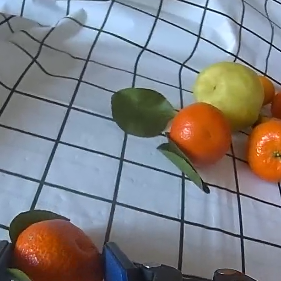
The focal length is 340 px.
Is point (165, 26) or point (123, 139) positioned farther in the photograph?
point (165, 26)

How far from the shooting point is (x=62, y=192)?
0.674 ft

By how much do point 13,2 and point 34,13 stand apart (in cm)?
2.6

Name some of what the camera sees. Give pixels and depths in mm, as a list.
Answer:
- leafy tangerine [59,263]: 122 mm

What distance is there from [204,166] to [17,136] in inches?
5.57

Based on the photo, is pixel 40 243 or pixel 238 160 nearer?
pixel 40 243

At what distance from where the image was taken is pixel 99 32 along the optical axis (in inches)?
12.79

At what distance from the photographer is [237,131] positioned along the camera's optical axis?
311 millimetres

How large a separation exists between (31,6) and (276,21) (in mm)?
296

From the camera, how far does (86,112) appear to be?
0.27 metres

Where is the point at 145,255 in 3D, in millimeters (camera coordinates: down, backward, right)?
(66, -193, 5)

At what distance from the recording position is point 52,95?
26.6 cm

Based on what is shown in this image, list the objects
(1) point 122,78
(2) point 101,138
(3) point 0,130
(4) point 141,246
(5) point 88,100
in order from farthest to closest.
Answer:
(1) point 122,78, (5) point 88,100, (2) point 101,138, (3) point 0,130, (4) point 141,246

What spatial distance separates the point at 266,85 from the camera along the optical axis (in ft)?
1.13

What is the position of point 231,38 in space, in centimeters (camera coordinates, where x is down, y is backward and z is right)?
(-10.8, -35.0, 10.2)

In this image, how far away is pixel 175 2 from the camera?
0.35 metres

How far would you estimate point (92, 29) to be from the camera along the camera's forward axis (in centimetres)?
32.5

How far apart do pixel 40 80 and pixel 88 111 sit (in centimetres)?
5.1
